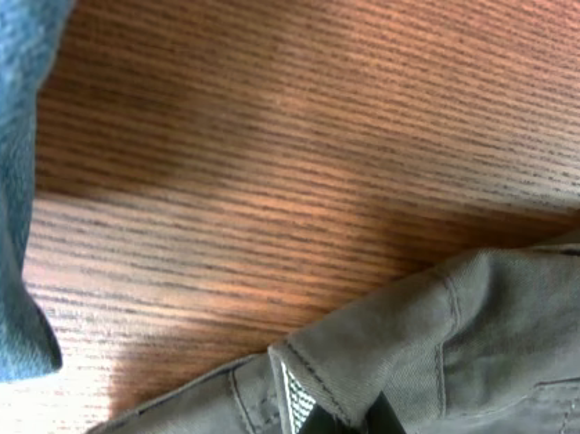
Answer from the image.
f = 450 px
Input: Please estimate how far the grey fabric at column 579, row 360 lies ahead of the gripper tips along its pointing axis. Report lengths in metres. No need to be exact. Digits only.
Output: 0.04
